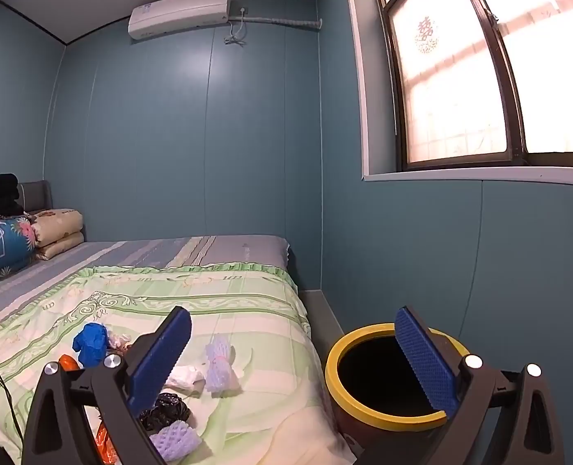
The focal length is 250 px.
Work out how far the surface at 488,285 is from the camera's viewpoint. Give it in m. About 0.360 m.
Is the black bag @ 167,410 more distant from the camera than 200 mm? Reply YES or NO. YES.
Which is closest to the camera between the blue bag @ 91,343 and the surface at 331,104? That's the blue bag @ 91,343.
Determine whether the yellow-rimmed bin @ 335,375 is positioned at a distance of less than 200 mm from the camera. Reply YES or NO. NO.
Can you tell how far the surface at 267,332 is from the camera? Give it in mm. The depth is 512 mm.
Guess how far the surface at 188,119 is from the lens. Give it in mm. Its depth is about 1673 mm.
